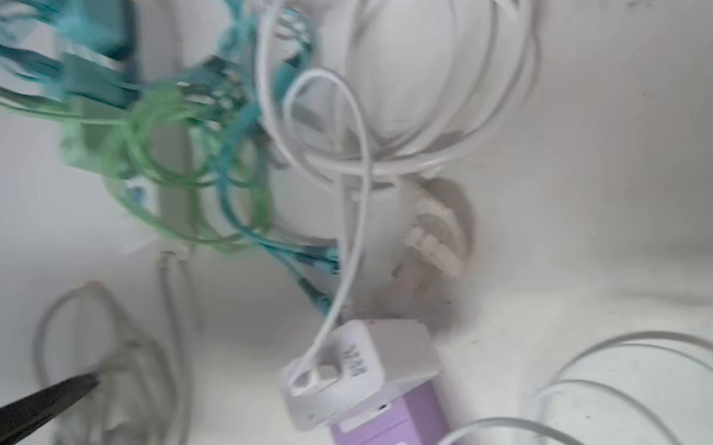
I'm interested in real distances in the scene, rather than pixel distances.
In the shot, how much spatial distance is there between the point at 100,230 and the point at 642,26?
1.451ft

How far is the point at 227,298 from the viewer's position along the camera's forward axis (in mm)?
359

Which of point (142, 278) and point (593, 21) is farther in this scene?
point (142, 278)

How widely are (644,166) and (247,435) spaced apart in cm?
28.4

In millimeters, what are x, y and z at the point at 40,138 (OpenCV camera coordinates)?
(-309, -74, 557)

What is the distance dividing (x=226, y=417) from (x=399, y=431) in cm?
16.3

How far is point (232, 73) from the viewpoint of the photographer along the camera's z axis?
1.158 ft

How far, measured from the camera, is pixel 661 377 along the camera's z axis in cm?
18.7

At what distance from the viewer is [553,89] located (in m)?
0.237

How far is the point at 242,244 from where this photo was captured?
35.7cm

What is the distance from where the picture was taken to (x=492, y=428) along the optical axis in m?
0.228

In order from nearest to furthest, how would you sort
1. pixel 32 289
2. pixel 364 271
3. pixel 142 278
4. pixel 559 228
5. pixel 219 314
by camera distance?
pixel 559 228 < pixel 364 271 < pixel 219 314 < pixel 142 278 < pixel 32 289

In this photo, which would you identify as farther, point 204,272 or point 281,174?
point 204,272

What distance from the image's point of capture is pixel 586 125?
8.81 inches

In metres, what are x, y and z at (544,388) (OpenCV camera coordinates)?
(0.089, 0.074, 0.214)

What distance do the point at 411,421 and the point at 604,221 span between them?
0.415ft

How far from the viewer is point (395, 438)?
0.746 ft

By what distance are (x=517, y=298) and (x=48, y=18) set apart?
362 mm

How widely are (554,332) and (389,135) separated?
143 millimetres

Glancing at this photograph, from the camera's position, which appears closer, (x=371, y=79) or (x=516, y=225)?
(x=516, y=225)

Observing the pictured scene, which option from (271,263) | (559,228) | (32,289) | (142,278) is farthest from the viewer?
(32,289)

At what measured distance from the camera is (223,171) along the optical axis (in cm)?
33.8

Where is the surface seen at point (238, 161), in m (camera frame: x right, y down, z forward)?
(-0.075, -0.036, 0.343)
